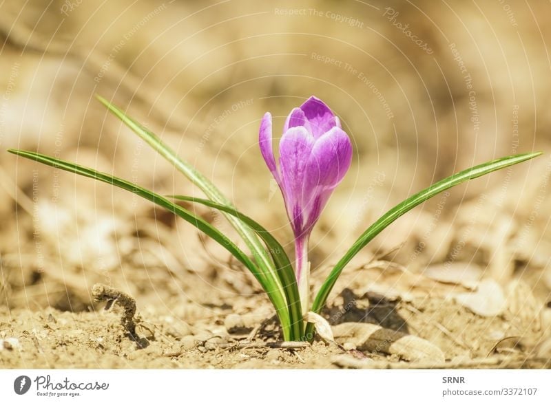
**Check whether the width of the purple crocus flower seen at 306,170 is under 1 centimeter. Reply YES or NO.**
NO

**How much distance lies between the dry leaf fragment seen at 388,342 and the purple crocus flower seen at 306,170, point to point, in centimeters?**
I'd say 7.3 centimeters.

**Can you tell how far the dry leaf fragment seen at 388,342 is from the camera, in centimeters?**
32.3 centimeters, roughly.

